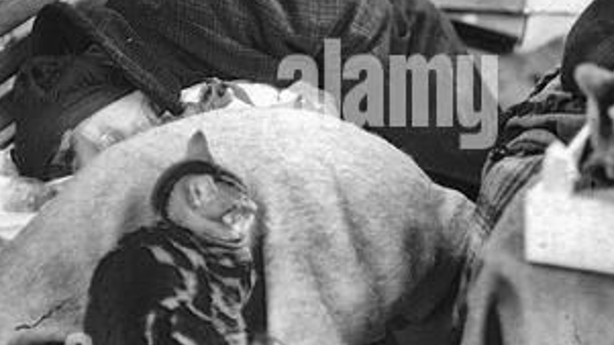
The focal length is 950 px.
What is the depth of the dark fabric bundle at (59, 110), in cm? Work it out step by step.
Edges: (45, 54), (45, 181)
Physical span: about 27.8 cm
Span in the image = 181 - 54 = 127 px
Distance from the camera = focal length * physical span / span in the image = 950 * 27.8 / 127 = 208.0 cm
